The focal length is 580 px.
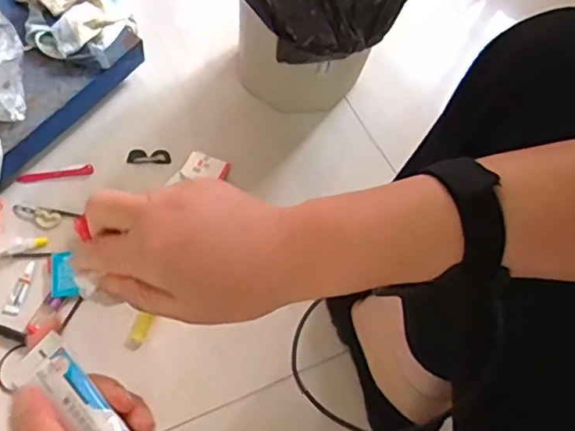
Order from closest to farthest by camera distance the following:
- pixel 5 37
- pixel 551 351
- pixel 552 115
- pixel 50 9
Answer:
pixel 552 115 → pixel 551 351 → pixel 5 37 → pixel 50 9

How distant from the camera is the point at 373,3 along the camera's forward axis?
681 mm

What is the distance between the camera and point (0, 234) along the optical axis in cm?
73.4

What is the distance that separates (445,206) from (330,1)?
16.34 inches

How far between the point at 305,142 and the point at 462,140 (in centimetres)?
44.7

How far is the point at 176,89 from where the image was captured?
867mm

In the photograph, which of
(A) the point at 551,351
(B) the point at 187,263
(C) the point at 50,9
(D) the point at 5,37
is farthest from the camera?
(C) the point at 50,9

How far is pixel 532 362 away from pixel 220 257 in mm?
301

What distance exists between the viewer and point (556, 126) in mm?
403

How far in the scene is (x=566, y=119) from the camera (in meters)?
0.405

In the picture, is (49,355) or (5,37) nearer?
(49,355)

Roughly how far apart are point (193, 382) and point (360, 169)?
1.257 feet

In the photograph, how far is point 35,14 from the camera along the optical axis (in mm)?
794

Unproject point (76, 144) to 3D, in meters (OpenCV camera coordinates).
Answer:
(-0.316, -0.105, 0.817)

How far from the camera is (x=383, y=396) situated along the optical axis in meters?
0.665

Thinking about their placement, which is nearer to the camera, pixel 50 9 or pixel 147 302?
pixel 147 302

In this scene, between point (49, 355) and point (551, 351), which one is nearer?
point (49, 355)

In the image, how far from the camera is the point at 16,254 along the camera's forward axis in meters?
0.719

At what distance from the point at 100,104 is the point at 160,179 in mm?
171

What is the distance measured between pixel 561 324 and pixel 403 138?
1.577 ft

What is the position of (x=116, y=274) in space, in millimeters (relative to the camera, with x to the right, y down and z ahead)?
(-97, 33, 316)

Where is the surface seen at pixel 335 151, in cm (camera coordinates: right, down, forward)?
(6.4, -9.7, 87.3)

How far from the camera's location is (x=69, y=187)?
2.543 ft
